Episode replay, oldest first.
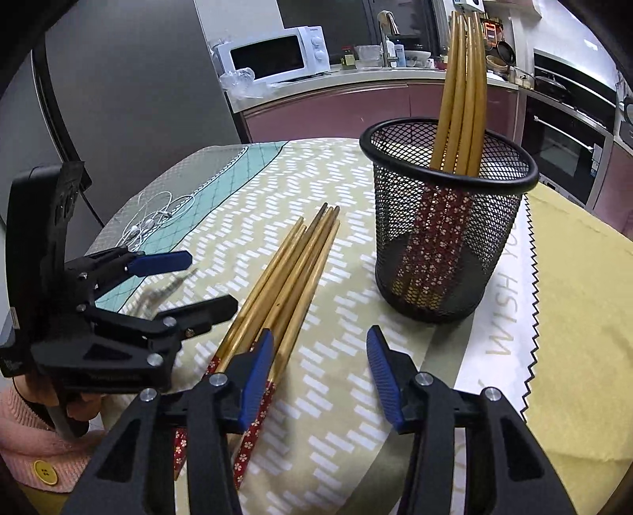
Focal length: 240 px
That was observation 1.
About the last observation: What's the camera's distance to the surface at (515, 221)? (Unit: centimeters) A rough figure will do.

17

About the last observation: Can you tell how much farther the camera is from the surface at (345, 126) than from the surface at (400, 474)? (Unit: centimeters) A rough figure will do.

73

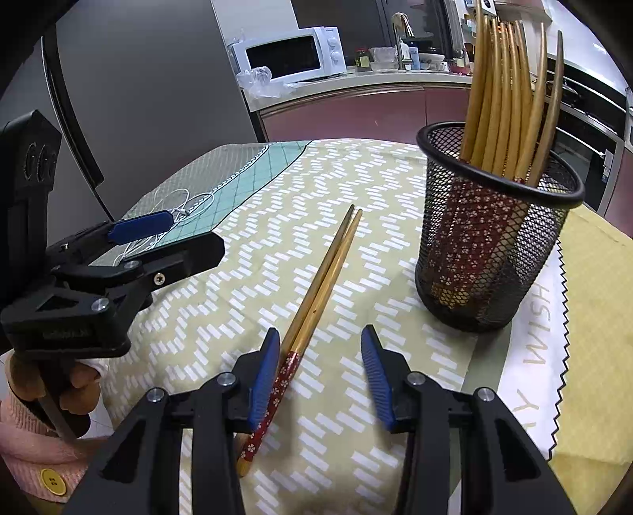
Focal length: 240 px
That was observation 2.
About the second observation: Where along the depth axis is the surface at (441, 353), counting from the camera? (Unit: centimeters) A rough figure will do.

12

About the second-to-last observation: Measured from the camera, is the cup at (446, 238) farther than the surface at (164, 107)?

No

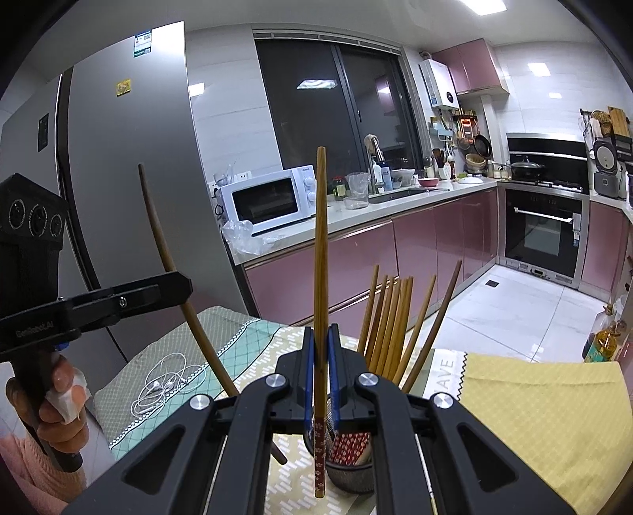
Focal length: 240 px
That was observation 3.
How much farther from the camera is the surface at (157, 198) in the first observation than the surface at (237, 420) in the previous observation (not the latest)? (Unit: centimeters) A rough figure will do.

30

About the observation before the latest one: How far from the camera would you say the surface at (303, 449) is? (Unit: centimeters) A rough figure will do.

10

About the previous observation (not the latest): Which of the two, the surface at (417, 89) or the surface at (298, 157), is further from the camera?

surface at (417, 89)

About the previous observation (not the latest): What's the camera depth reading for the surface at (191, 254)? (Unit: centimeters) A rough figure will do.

10

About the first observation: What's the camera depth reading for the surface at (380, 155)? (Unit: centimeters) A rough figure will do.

9

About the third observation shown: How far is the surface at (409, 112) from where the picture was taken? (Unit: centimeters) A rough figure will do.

184

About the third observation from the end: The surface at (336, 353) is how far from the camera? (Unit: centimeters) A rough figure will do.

14

